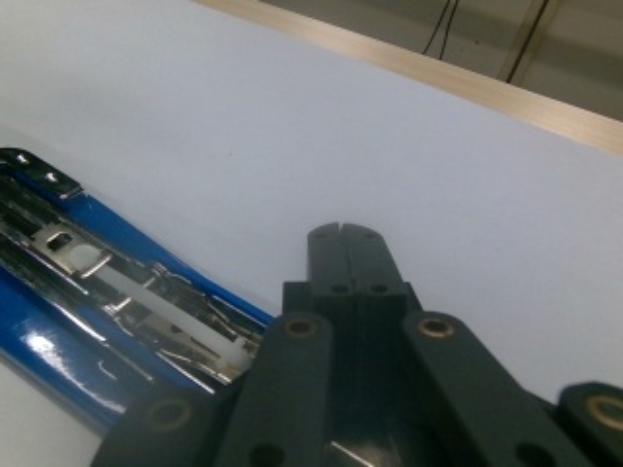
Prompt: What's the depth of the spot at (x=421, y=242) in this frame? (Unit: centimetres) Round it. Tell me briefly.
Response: From the lens, the spot at (x=421, y=242) is about 17 centimetres away.

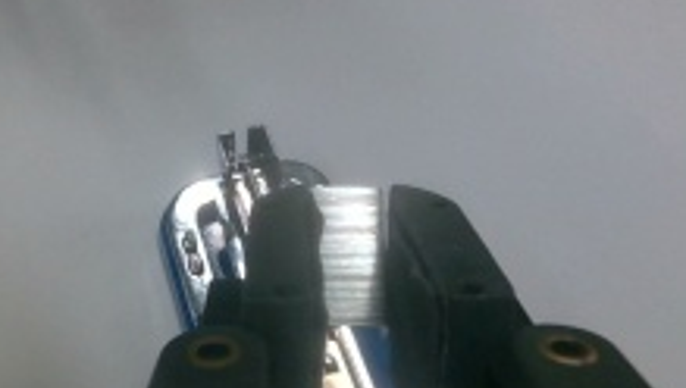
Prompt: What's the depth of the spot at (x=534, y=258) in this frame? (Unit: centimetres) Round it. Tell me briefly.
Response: From the lens, the spot at (x=534, y=258) is about 23 centimetres away.

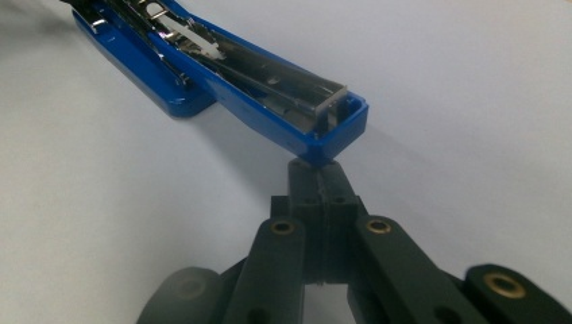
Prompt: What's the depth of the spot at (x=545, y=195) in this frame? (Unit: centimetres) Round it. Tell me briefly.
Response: From the lens, the spot at (x=545, y=195) is about 13 centimetres away.

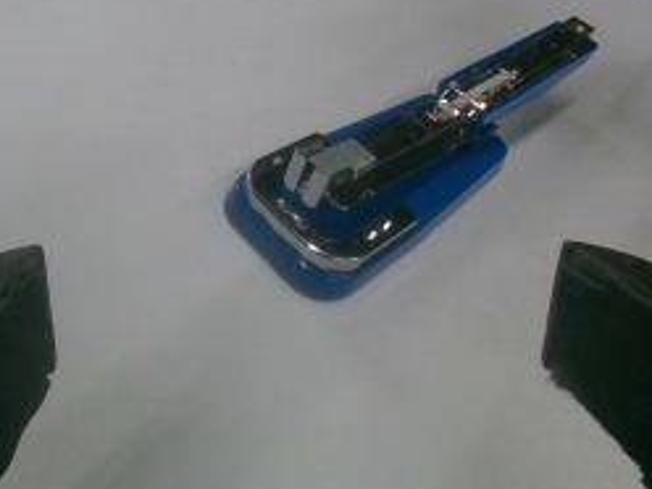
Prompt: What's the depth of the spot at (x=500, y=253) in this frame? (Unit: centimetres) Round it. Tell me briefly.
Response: From the lens, the spot at (x=500, y=253) is about 24 centimetres away.

